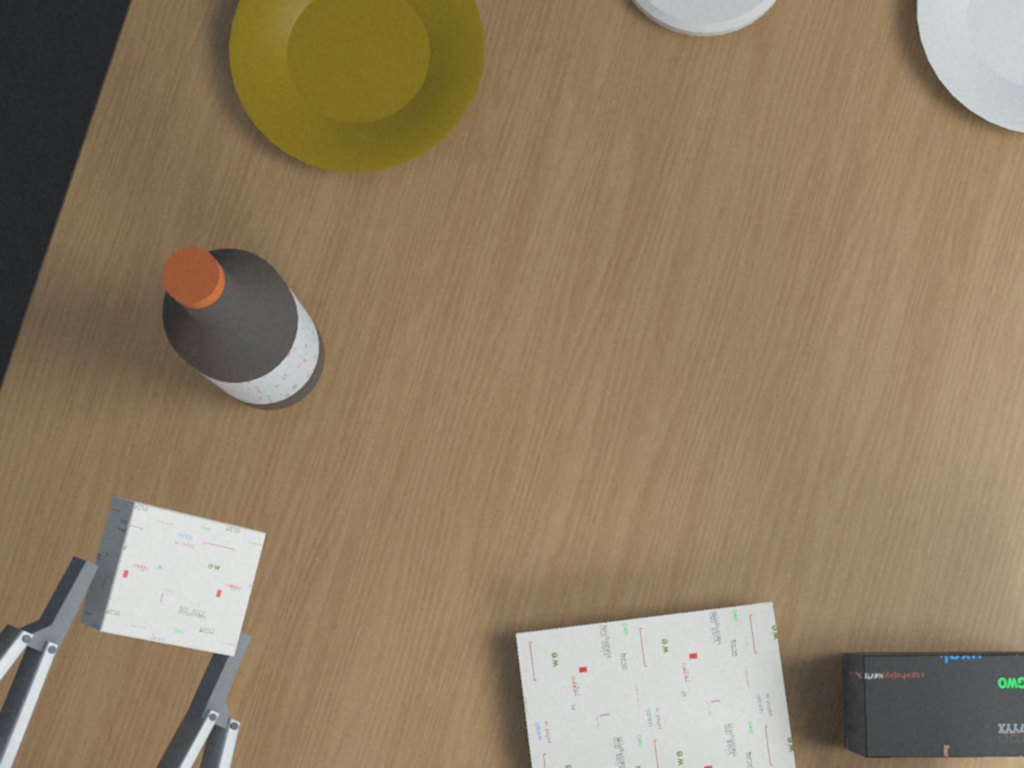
estimated depth of point (x=883, y=38) = 125 cm
d(the box at (x=172, y=577), point (x=678, y=754)) = 39 cm
dist the bottle at (x=241, y=326) to the plate at (x=356, y=76) = 31 cm
depth of the plate at (x=356, y=76) = 124 cm
range point (x=366, y=327) to point (x=502, y=555) = 18 cm
